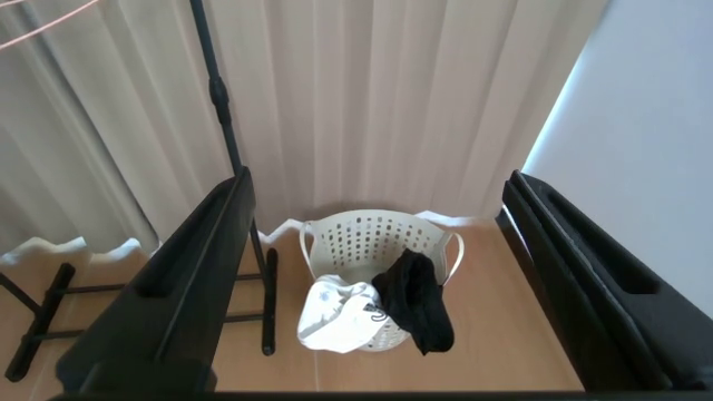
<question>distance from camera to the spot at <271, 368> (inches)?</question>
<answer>The depth is 45 inches.</answer>
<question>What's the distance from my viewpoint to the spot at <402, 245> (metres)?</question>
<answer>1.28 metres, roughly.</answer>
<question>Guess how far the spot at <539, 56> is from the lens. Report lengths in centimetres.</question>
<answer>I'd estimate 106 centimetres.</answer>
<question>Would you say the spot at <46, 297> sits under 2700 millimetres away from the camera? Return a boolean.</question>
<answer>True</answer>
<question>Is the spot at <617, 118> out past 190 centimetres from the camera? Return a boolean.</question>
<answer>False</answer>
